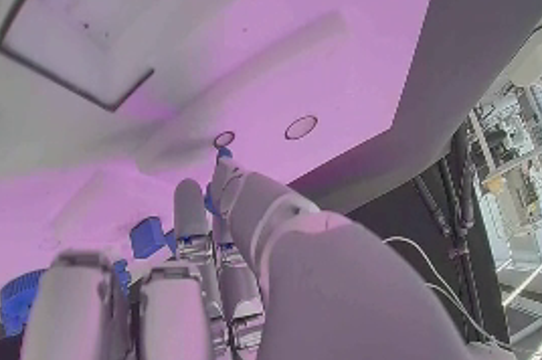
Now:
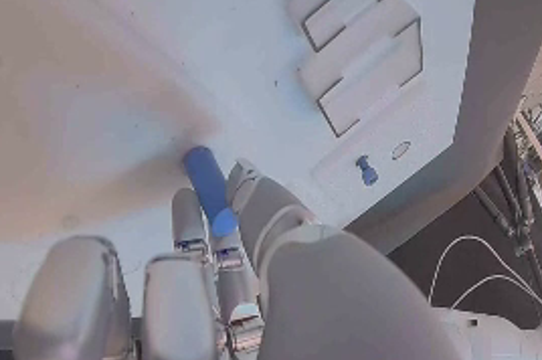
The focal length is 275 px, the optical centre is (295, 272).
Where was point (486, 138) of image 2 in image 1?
[434, 130]
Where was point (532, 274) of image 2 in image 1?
[464, 280]
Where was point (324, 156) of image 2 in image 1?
[151, 132]
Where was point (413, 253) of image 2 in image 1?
hidden
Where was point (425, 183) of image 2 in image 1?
[351, 168]
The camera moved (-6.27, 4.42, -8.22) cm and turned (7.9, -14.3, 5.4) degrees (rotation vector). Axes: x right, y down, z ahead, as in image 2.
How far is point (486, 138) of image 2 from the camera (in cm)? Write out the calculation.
In image 1: (434, 130)
Lens distortion: too large to triangulate
Estimated depth: about 36.4 cm
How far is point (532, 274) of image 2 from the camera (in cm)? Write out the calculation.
In image 1: (464, 280)
Lens distortion: too large to triangulate
Estimated depth: about 57.2 cm
